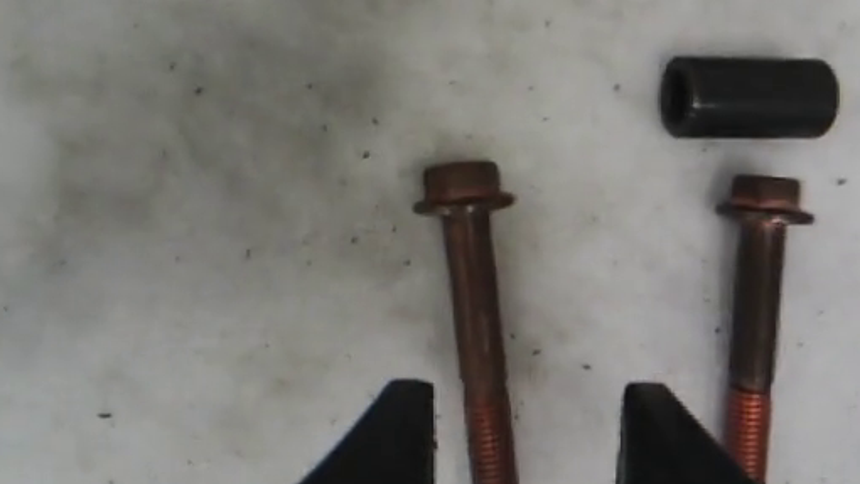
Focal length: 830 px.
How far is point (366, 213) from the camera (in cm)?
16.8
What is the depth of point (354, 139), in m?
0.17
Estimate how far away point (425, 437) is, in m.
0.12
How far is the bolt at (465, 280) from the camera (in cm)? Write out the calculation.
Real span ≈ 5.9 cm
Opposite edges: (463, 162), (469, 457)
Span in pixels = √((469 - 463)² + (457 - 162)²) = 295 px
Distance from the camera = focal length × real span / span in pixels = 830 × 5.9 / 295 = 16.6 cm
